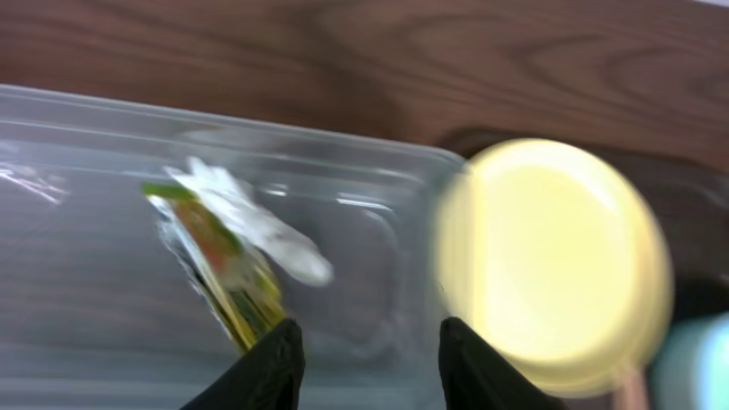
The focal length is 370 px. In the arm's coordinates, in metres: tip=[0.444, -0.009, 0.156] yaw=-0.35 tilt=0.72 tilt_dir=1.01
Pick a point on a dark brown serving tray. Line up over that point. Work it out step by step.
Dark brown serving tray: pixel (685, 188)
Spot straight below the gripper: (322, 311)
Gap right in the image: about 0.309 m
Gap up in the image: about 0.103 m
Image right, in the arm's axes = (cos(yaw), sin(yaw)) = (cos(-0.35), sin(-0.35)) = (0.939, -0.343)
Image up, in the arm's axes = (-sin(yaw), cos(yaw)) = (0.343, 0.939)
Move = gap right * image right + gap up * image up = 0.309 * (0.939, -0.343) + 0.103 * (0.343, 0.939) = (0.325, -0.009) m
Target = tip + move = (0.444, -0.009) + (0.325, -0.009) = (0.769, -0.018) m
Distance to move = sqrt(0.325^2 + (-0.009)^2) = 0.325 m
Lined up already (within 0.02 m)? 0.325 >= 0.02, so no
